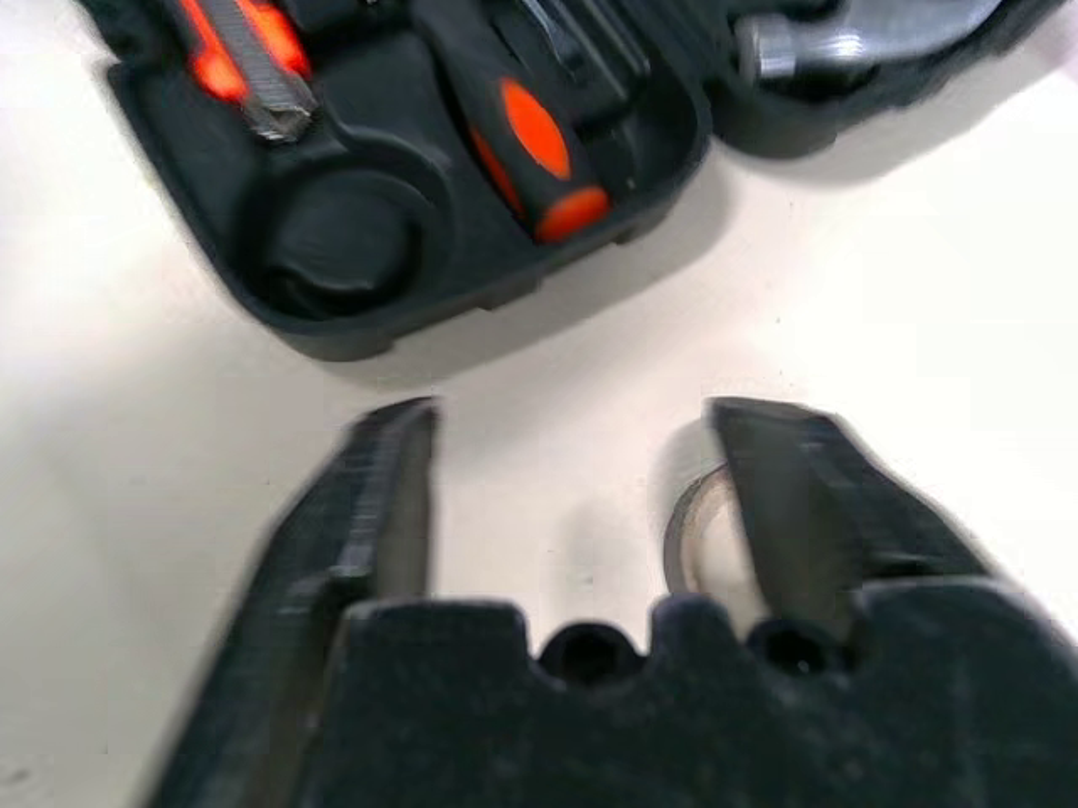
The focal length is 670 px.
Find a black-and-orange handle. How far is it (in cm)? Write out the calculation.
Location: (522, 125)
Opposite edges: (468, 131), (534, 94)
Size in the image = sqrt((534 - 468)^2 + (131 - 94)^2) = 76 px
Physical size ≈ 2.2 cm
Depth = focal length * physical size / size in the image = 670 * 2.2 / 76 = 19.4 cm
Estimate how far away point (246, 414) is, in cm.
16.9
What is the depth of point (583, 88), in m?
0.191
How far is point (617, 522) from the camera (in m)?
0.166
